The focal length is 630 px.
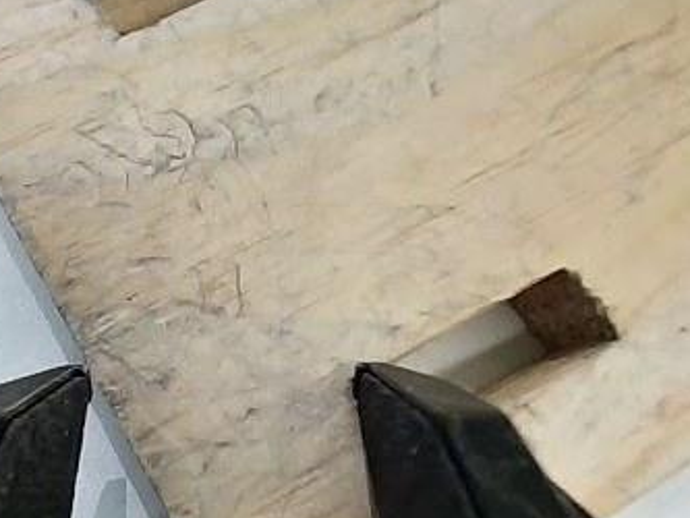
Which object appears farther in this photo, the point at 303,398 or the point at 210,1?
the point at 210,1

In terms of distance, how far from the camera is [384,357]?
10.0 centimetres

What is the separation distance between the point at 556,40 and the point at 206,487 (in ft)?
0.33

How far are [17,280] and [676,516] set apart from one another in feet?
0.42

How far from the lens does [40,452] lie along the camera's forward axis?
73 millimetres

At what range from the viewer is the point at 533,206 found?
114 mm

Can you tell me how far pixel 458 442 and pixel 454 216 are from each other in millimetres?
50

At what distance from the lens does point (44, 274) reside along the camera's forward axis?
0.318ft

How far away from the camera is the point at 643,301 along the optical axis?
0.11 m

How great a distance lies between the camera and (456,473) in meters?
0.07

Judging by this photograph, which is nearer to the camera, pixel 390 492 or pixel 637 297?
pixel 390 492

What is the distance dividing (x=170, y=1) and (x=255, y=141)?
40mm

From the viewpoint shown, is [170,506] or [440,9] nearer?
[170,506]

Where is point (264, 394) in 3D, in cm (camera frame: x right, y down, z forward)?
(-1.2, 2.1, 9.3)

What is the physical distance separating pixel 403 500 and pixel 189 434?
0.106 feet

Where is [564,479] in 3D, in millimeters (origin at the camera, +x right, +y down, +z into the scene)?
(32, 33, 98)

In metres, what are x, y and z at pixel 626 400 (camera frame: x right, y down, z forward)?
(0.042, 0.022, 0.103)

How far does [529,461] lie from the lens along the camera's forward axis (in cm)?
6.9

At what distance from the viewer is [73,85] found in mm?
111

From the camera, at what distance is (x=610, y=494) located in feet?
0.32

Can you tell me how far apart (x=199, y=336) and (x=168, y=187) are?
0.090 ft
